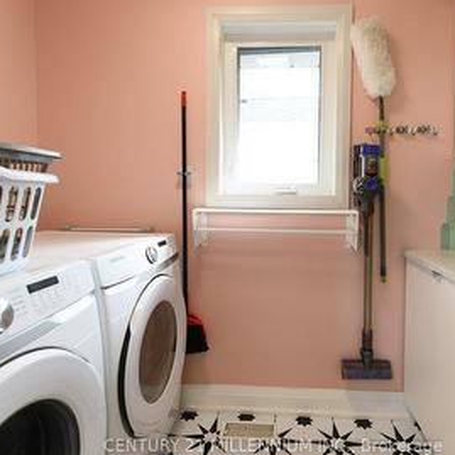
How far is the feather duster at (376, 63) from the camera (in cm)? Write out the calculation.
Edge pixels: (366, 17), (381, 97)
Real size ≈ 36.0 cm
Size in the image = √((381 − 366)² + (97 − 17)²) = 81 px
Focal length ≈ 360 px
Distance = focal length × real size / size in the image = 360 × 36.0 / 81 = 160.0 cm
